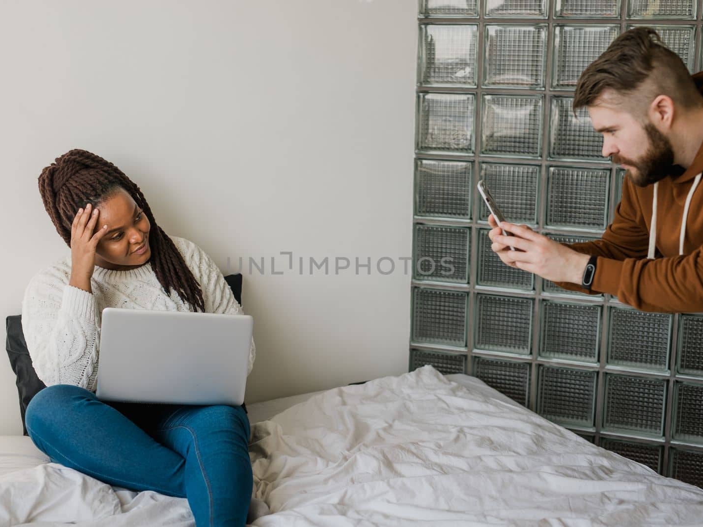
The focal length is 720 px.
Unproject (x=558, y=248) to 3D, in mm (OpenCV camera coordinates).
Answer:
(426, -31, 1489)

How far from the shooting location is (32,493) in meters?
1.52

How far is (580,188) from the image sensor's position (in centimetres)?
219

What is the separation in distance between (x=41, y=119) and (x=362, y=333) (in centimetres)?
121

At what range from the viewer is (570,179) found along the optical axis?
219 centimetres

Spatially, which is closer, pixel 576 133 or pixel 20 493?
pixel 20 493

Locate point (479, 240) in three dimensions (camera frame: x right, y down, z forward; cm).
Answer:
(41, -7, 231)

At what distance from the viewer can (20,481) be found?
1.55 m

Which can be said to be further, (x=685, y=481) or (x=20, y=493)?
(x=685, y=481)

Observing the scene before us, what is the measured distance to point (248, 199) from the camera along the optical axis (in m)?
2.31

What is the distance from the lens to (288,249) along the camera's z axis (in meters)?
2.36

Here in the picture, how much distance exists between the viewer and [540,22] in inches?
83.8

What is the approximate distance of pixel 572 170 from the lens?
7.18 feet

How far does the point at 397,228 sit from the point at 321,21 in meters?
0.69

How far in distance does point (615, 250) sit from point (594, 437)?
2.73ft

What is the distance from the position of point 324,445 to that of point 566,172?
109 centimetres

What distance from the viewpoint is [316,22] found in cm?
222

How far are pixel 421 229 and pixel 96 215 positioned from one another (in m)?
1.03

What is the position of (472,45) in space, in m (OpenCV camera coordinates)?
(0.37, -0.66, 2.20)

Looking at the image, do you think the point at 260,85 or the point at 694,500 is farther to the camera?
the point at 260,85

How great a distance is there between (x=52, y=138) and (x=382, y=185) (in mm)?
1016
